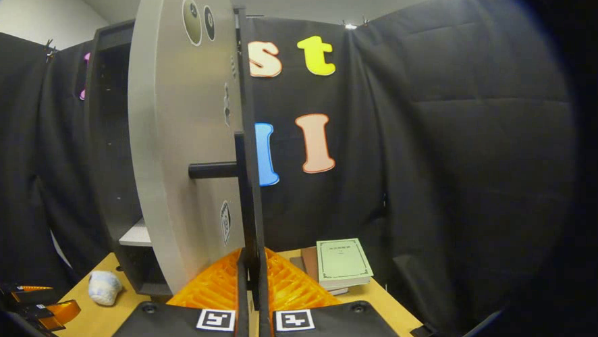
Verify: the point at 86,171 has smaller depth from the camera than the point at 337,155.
yes

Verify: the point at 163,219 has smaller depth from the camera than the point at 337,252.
yes

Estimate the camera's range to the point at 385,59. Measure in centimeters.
~93.5cm

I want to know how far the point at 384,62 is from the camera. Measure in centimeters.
~94.9cm

